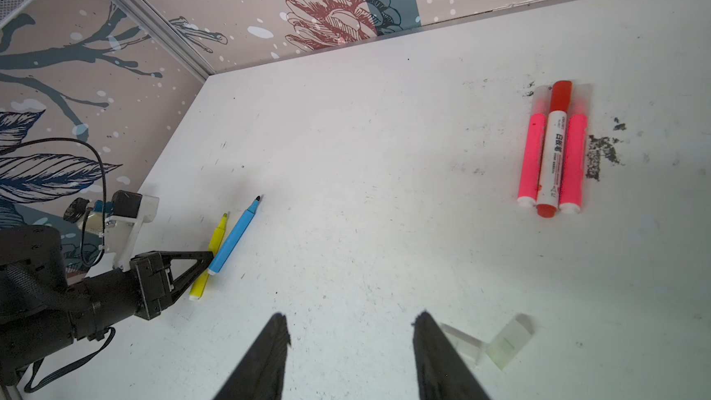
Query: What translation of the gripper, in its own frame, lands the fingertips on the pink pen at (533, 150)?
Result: Right by 0.186m; down by 0.023m; forward by 0.191m
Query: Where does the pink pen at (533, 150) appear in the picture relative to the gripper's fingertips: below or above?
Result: Above
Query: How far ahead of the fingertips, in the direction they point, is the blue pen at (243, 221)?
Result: 0.281m
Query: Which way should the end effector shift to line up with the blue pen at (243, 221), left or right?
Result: Left
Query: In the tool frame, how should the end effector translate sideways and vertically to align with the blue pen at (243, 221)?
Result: Left by 0.159m; down by 0.172m
